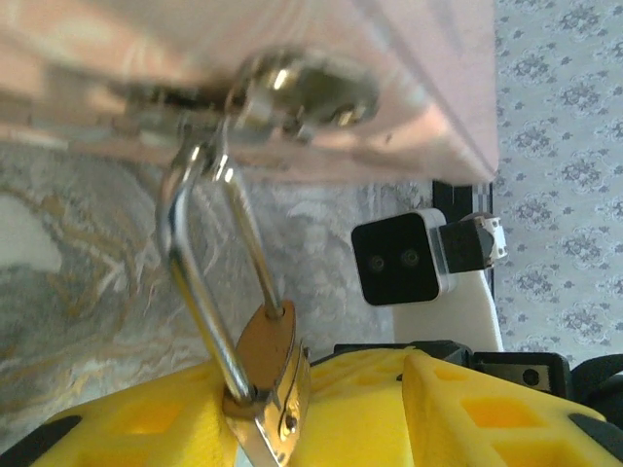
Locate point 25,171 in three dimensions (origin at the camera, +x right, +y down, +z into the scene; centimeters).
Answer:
(-6.5, -1.4, 8.5)

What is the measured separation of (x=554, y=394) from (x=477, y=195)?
0.310m

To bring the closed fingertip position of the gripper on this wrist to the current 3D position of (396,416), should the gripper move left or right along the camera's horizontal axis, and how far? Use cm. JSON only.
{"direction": "right", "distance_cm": 2.1}

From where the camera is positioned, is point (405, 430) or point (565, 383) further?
point (565, 383)

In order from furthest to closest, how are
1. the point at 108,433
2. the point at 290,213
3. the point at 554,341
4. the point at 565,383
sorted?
the point at 554,341 > the point at 290,213 > the point at 565,383 > the point at 108,433

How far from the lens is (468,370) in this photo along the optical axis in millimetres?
80

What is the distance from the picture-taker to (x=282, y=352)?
92 millimetres

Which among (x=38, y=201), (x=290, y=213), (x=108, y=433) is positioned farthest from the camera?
(x=290, y=213)

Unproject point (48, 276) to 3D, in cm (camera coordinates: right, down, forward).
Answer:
(-6.3, 1.0, 8.9)

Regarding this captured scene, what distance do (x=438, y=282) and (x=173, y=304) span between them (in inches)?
4.38

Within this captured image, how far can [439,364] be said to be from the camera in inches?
3.27

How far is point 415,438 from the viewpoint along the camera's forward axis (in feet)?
0.277

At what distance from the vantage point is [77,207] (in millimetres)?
94

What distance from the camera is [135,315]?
0.108m

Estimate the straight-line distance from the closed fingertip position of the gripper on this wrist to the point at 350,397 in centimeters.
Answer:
1.8

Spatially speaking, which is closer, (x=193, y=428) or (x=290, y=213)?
(x=193, y=428)

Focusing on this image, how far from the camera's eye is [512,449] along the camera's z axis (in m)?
0.057

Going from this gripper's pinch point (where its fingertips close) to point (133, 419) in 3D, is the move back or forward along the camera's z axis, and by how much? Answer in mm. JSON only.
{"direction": "back", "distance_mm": 22}

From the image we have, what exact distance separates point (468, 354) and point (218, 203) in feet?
0.372

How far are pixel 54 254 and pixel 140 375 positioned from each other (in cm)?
4.2

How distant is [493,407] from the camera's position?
0.071 meters

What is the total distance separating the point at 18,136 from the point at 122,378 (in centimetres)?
6.6

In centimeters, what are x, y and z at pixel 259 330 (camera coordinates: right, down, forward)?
(-1.5, 2.5, 9.9)

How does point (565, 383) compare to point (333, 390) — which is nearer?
point (333, 390)

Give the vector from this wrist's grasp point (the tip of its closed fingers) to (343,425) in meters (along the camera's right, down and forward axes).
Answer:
(0.006, 0.016, 0.009)

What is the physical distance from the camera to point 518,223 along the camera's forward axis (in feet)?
1.994

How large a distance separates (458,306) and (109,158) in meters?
0.153
